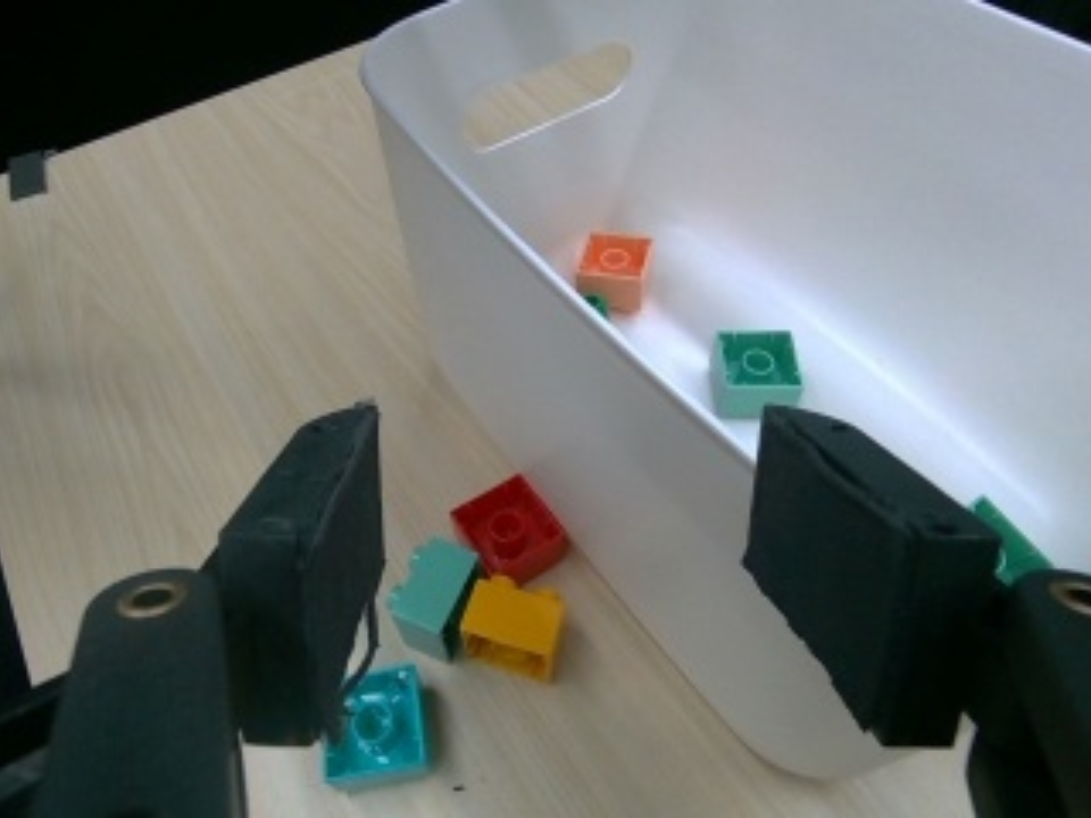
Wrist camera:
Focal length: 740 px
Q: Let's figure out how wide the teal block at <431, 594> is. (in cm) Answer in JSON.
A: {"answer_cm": 2.4}
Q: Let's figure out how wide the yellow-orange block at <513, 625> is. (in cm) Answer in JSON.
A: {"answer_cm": 3.1}
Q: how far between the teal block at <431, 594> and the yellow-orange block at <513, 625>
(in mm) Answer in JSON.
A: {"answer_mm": 30}
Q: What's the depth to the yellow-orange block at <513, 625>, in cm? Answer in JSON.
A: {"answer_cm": 24.3}
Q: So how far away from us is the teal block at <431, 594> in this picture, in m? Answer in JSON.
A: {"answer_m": 0.250}
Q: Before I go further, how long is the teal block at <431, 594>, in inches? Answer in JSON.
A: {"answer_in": 1.5}
